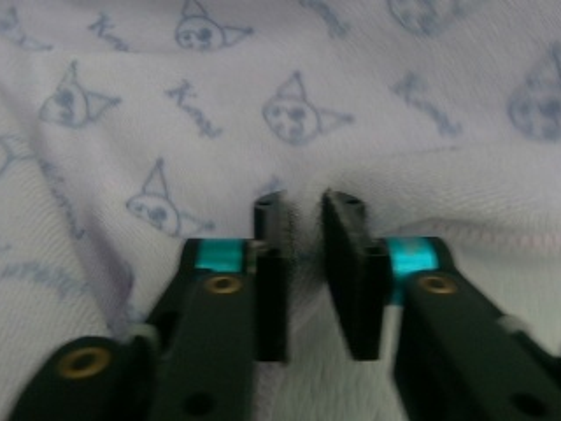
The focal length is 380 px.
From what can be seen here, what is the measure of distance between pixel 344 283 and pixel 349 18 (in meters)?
0.10

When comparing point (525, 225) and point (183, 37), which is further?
point (183, 37)

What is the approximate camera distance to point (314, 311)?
9.6cm

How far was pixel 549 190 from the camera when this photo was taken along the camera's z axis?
0.10m

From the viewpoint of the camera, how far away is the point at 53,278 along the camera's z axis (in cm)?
9.3

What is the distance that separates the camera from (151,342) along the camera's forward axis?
0.06 metres

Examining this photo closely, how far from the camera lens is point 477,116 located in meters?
0.11

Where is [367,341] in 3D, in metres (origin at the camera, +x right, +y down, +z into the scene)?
(0.017, 0.026, 0.078)

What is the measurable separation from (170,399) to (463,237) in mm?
81

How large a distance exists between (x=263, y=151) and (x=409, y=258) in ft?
0.18

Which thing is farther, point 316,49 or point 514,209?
point 316,49

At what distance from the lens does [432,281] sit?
6.9cm

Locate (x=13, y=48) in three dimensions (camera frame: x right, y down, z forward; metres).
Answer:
(-0.099, -0.060, 0.136)

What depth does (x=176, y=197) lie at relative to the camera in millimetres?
105

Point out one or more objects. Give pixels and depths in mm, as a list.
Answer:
- cloth [160,106]: 120 mm

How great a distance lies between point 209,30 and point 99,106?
47 millimetres

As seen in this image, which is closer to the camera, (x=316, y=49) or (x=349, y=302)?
(x=349, y=302)

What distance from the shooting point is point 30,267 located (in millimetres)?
92
